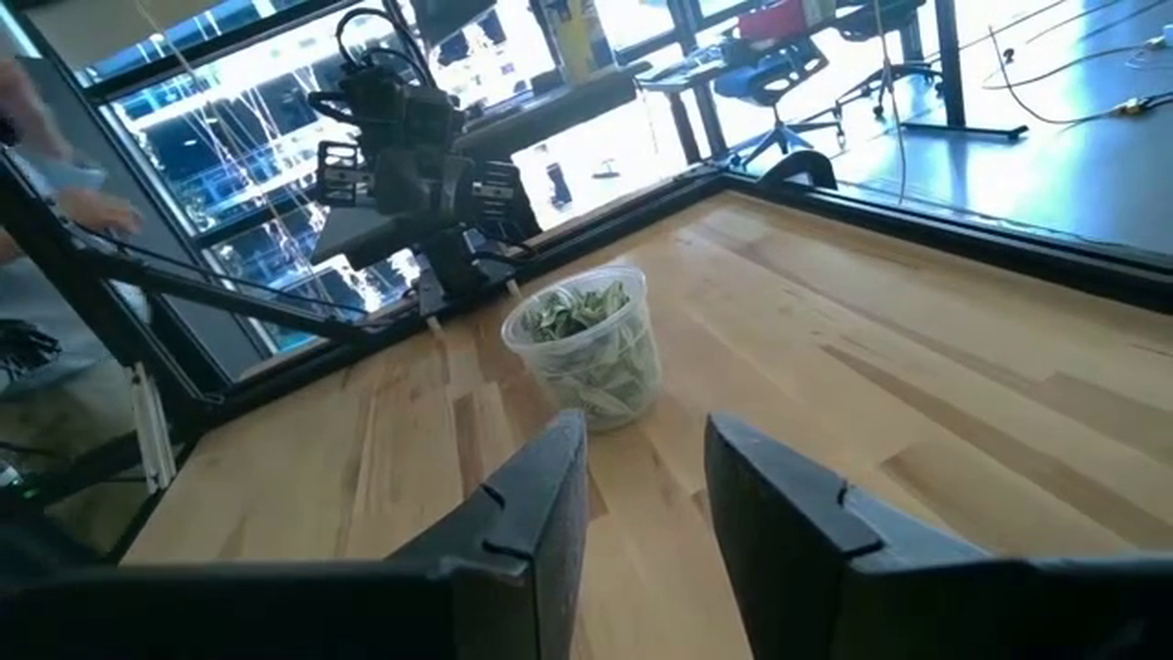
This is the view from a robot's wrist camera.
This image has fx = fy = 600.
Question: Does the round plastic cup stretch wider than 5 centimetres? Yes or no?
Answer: Yes.

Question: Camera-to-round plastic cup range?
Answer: Depth: 38.8 centimetres.

